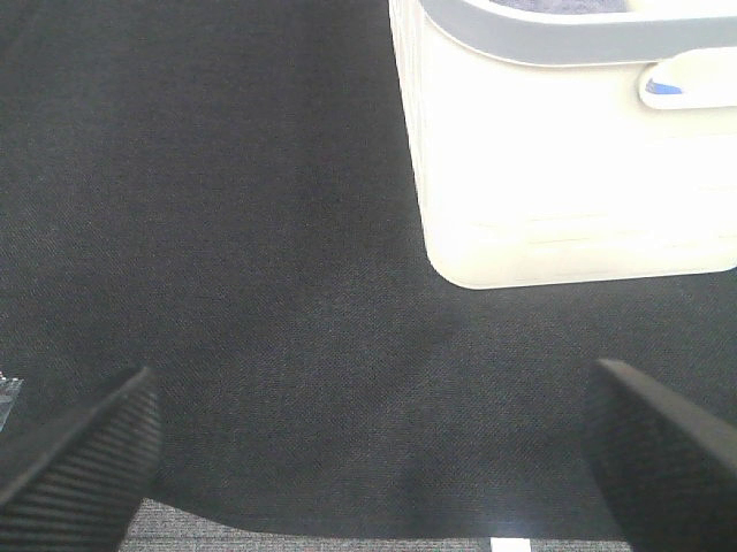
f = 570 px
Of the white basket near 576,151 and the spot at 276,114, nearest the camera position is the white basket near 576,151.
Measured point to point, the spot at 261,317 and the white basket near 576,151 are 21.0 centimetres apart.
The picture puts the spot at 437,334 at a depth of 35.6 centimetres.
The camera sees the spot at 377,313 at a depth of 36.4 centimetres.
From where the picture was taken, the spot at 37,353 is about 34.8 centimetres away.
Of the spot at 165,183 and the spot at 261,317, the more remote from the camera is the spot at 165,183.
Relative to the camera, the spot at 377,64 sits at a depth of 49.5 centimetres.
